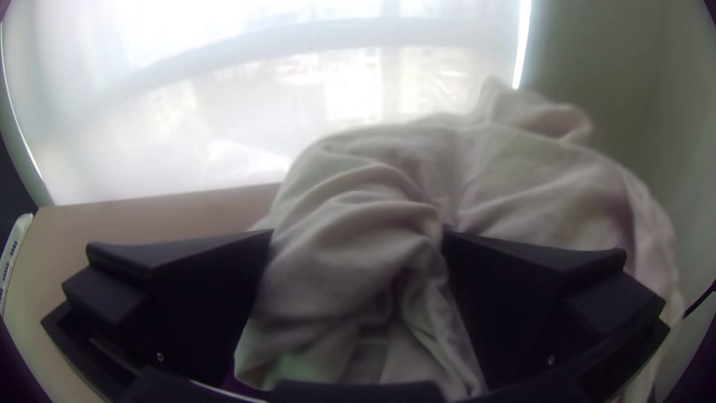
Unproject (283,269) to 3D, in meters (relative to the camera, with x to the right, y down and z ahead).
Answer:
(-0.027, 0.035, 0.084)

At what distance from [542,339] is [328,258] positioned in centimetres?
7.0

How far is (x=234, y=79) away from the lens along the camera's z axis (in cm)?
43.3

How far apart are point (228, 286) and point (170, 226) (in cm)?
32.9

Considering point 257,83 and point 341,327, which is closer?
point 341,327

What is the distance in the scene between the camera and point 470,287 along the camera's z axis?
0.250ft

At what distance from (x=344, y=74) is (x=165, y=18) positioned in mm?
392

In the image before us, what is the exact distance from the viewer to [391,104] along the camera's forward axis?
19.81 inches

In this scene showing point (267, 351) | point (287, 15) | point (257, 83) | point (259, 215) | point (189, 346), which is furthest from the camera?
point (257, 83)

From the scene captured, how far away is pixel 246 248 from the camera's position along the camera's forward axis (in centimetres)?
7.8

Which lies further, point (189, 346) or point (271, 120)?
point (271, 120)

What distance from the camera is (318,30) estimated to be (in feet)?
1.311

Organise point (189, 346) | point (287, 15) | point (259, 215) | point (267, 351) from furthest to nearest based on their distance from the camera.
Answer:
point (287, 15) > point (259, 215) > point (267, 351) > point (189, 346)

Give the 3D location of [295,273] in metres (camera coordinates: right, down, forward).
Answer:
(-0.022, 0.036, 0.082)

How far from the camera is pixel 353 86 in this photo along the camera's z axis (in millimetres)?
473

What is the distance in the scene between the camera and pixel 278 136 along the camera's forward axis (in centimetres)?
52.1

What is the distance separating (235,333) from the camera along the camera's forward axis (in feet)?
0.221

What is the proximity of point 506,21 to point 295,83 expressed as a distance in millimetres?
451

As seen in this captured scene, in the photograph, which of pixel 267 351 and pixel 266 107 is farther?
pixel 266 107

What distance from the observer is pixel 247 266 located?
7.9 cm

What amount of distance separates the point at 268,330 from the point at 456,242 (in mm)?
78

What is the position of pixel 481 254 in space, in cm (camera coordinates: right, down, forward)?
(3.8, 2.6, 7.1)

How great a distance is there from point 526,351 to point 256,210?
32.7 cm
